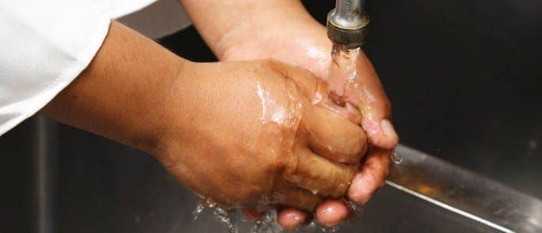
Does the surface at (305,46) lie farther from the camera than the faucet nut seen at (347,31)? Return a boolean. true
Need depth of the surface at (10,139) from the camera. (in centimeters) The surface at (10,139) sits about 80.6 centimeters away.
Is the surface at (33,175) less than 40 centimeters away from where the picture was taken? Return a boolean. false
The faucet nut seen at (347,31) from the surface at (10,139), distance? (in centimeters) About 35.4 centimeters, straight-line.
